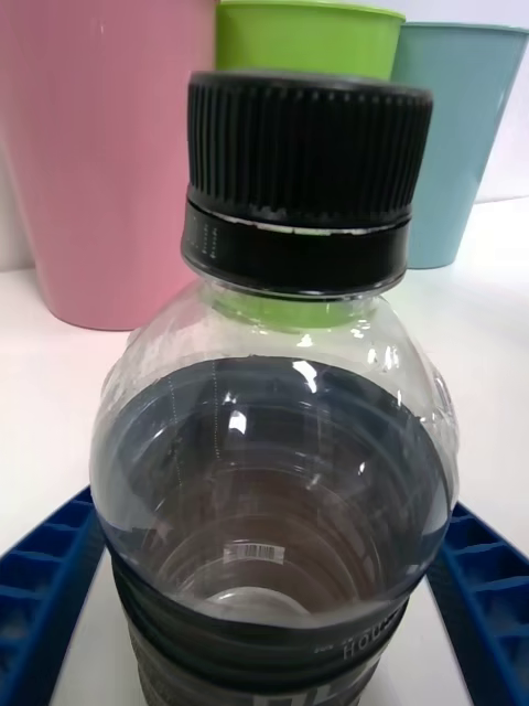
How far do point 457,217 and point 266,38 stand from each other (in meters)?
0.274

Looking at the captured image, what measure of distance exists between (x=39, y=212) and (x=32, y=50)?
10.0 centimetres

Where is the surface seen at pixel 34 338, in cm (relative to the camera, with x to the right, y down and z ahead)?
(-17.8, -1.3, 33.6)

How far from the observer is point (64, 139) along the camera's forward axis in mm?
267

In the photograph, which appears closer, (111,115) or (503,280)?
(111,115)

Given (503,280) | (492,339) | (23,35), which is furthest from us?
(503,280)

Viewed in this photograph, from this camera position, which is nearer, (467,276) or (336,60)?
(336,60)

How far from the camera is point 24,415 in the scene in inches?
10.34

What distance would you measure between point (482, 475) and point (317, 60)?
296 mm

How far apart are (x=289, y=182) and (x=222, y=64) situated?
324mm

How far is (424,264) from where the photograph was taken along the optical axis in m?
0.482

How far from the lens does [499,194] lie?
0.759 metres

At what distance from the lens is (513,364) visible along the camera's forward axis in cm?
32.6

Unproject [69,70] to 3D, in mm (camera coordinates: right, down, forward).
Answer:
(-110, -163, 244)

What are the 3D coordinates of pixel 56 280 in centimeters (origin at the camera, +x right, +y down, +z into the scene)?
(-16.0, -5.8, 33.4)

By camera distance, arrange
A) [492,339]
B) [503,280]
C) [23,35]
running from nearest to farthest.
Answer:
[23,35]
[492,339]
[503,280]

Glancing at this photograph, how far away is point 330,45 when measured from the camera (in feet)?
0.989

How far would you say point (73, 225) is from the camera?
0.301 metres

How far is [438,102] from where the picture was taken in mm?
391

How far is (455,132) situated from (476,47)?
0.215 feet

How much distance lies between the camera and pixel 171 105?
0.906ft

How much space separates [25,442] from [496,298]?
42.5 centimetres
